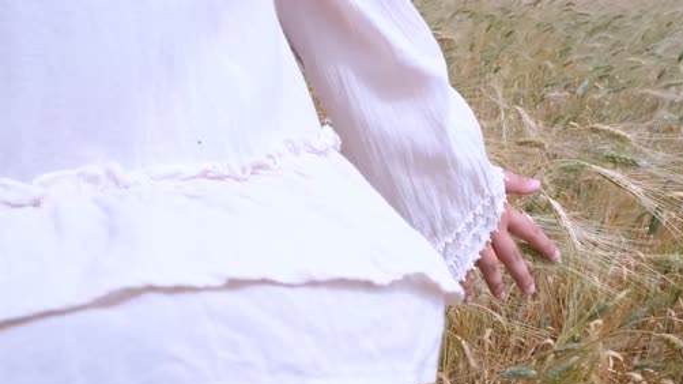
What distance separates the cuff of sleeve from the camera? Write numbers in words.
One hundred thirty-six centimetres.

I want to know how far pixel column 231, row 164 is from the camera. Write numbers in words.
One hundred four centimetres.

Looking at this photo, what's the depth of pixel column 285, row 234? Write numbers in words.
Ninety-nine centimetres.

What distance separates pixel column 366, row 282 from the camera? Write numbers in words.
One hundred centimetres.

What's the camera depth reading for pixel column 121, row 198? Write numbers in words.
Ninety-nine centimetres.

